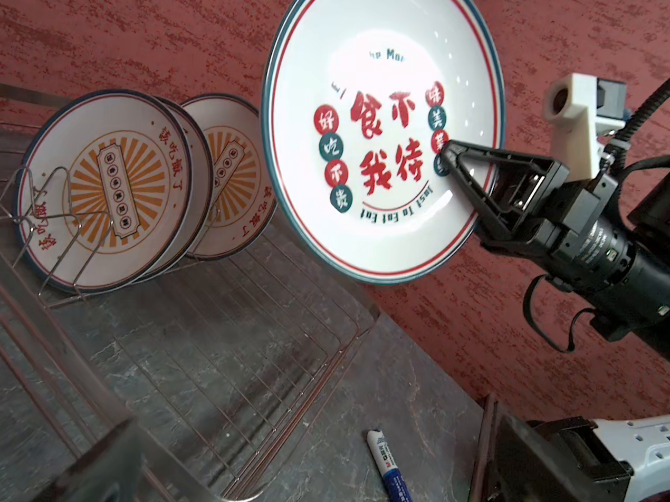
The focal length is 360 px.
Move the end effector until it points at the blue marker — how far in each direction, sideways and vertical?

82 mm right and 293 mm down

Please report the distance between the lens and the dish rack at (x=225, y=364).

381 mm

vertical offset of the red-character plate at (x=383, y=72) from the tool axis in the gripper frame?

71 mm up

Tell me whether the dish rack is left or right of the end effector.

left

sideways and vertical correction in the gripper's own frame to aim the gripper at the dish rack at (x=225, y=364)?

96 mm left and 199 mm down

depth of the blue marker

369 mm

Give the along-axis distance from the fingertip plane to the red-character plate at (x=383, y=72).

202 mm

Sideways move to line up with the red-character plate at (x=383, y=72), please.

48 mm right

